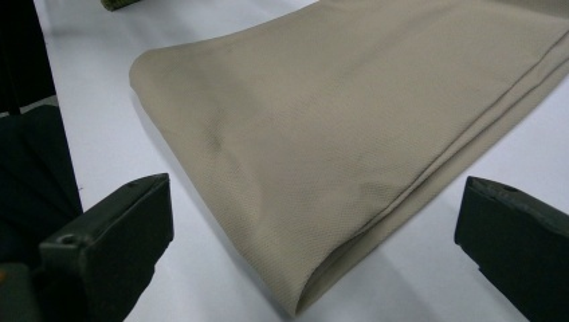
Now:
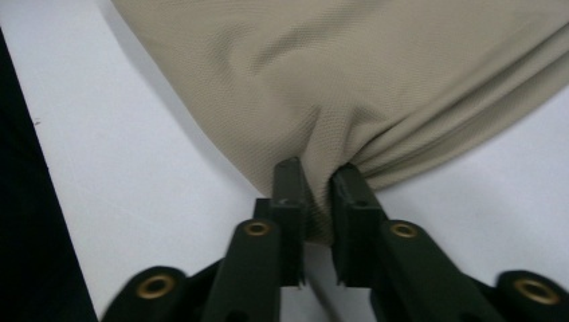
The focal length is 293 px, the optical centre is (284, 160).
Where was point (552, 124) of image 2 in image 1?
[491, 167]
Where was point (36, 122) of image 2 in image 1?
[80, 188]
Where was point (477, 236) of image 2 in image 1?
[425, 267]
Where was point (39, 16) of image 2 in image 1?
[89, 109]
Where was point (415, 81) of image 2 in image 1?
[373, 138]
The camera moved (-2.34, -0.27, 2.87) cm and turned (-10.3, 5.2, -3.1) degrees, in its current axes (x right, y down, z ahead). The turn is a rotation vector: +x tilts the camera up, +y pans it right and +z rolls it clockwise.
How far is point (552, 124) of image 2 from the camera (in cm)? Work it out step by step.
Match in image 1: (491, 167)
Lens distortion: small
Without the rotation = (491, 167) rotated by (10.3, -5.2, 3.1) degrees = (456, 125)
Disparity in x = 456 - 552 = -96 px
Pixels from centre = 456 - 284 = 172 px
Depth = (focal length · move right - pixels from centre · move ahead) / disparity = (293 · (-2.34) - 172 · 2.87) / (-96) = (-685.62 - 493.64) / (-96) = -1179.26 / (-96) = 12.3 cm
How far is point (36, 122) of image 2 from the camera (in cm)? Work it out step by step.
Match in image 1: (80, 188)
Lens distortion: small
Without the rotation = (80, 188) rotated by (10.3, -5.2, 3.1) degrees = (37, 123)
Disparity in x = 37 - 36 = 1 px, too small to triangulate
Depth by eye ≈ 12.9 cm
